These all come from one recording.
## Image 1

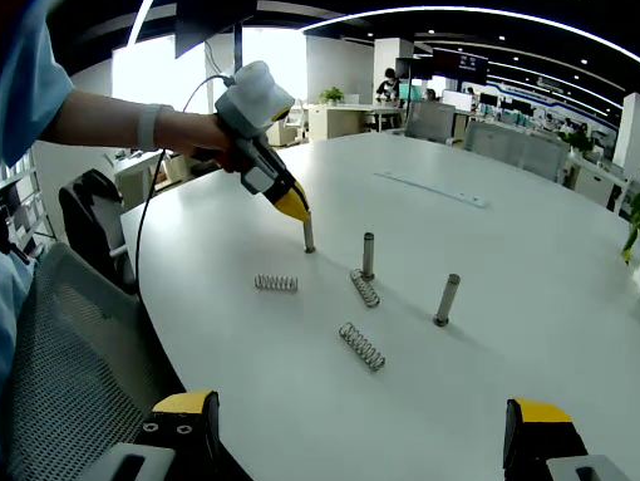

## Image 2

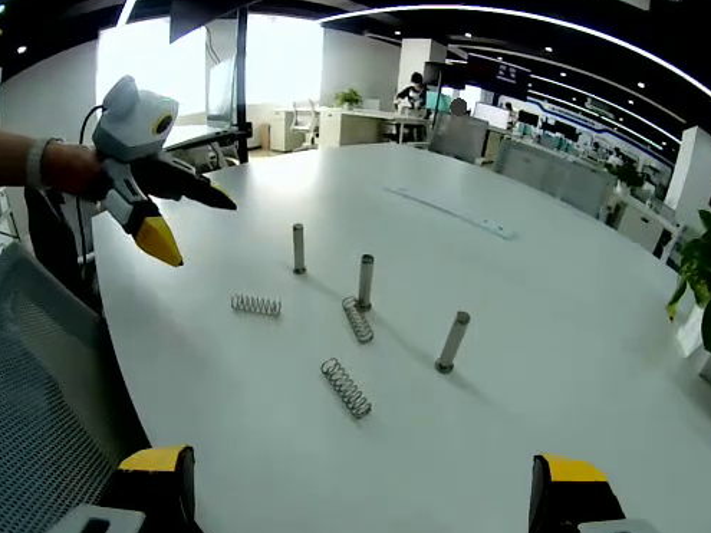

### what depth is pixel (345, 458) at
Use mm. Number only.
173

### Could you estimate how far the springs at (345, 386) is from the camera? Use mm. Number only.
220

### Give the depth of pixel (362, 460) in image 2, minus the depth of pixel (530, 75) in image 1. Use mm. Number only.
-3337

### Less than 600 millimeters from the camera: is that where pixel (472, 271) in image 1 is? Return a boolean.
True

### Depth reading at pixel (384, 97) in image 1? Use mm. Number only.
3832

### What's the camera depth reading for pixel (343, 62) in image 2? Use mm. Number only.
4484

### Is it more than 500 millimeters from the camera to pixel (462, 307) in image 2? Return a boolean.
False

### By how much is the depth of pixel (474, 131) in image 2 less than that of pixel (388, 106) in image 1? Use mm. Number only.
1509

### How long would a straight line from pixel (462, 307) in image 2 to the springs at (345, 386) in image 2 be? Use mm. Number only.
168

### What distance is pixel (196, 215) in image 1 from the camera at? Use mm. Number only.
518

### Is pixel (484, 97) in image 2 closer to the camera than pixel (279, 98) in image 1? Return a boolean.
False

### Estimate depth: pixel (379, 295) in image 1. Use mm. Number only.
287

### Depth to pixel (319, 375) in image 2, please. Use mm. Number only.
233

